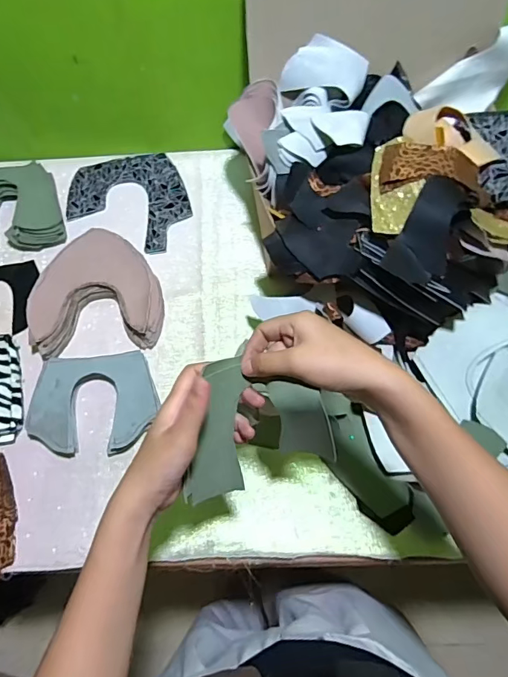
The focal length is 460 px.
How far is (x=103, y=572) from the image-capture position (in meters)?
0.331

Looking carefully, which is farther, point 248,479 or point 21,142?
point 21,142

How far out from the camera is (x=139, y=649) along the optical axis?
106.4 centimetres

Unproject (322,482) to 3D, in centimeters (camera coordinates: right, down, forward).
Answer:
(7.7, 16.3, 54.6)

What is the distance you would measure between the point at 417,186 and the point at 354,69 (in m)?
0.200

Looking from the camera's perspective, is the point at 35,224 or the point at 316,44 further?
the point at 35,224

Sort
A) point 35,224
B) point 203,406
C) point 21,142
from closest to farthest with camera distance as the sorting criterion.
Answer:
point 203,406 → point 35,224 → point 21,142

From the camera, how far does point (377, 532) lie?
51.9 centimetres

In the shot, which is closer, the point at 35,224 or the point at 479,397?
the point at 479,397

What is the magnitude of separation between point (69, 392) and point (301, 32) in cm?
52.5

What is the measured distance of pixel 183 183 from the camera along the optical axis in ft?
2.317

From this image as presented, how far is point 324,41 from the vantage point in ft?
1.802

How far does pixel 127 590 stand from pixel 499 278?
1.790 feet

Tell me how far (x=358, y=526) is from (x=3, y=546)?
392 mm

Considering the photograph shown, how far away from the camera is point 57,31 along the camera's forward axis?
0.550 metres

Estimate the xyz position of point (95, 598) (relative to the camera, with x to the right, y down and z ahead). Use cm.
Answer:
(-11.1, 17.9, 32.4)

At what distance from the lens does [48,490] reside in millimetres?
544

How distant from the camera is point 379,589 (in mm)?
1119

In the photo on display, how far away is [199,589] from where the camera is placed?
3.719 ft

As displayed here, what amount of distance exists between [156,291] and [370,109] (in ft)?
1.184

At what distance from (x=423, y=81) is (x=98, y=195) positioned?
1.611 ft

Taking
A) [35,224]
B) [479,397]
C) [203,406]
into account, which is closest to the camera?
[203,406]

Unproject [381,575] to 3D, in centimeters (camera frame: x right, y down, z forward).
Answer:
(29.0, 54.6, 112.2)
